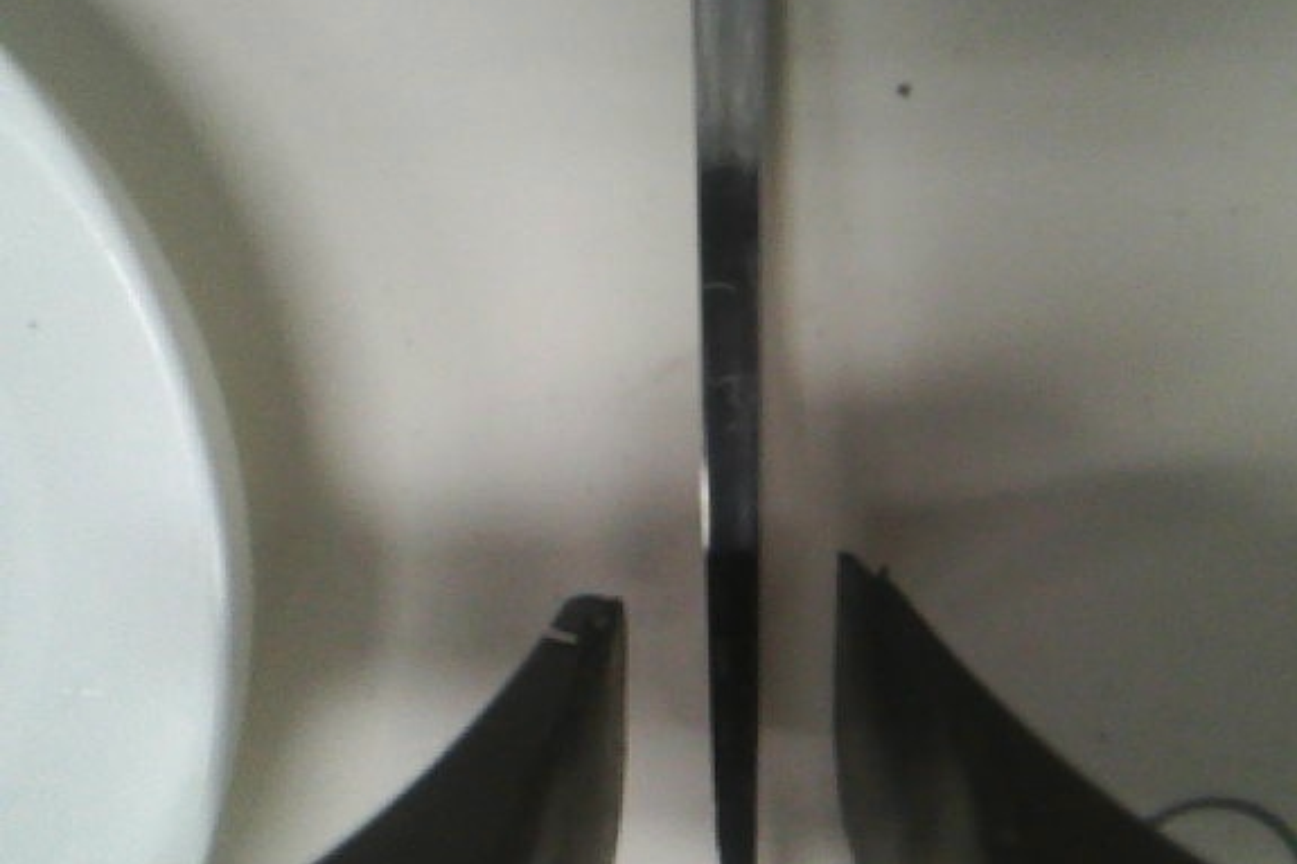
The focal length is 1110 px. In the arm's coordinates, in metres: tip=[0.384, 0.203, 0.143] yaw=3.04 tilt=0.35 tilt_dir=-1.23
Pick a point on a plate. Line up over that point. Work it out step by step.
Plate: at (122, 556)
Going straight down, the gripper lands at: (765, 626)
Error right in the picture ≈ -0.077 m
Error up in the picture ≈ 0.010 m
Picture right, in the arm's axes = (cos(yaw), sin(yaw)) = (cos(3.04), sin(3.04)) = (-0.995, 0.101)
Picture up, in the arm's axes = (-sin(yaw), cos(yaw)) = (-0.101, -0.995)
Move = error right * picture right + error up * picture up = -0.077 * (-0.995, 0.101) + 0.010 * (-0.101, -0.995) = (0.076, -0.018) m
New position = tip + move = (0.384, 0.203) + (0.076, -0.018) = (0.460, 0.185) m
Length of the move = sqrt(0.076^2 + (-0.018)^2) = 0.078 m
Already lined up (within 0.02 m)? 0.078 >= 0.02, so no
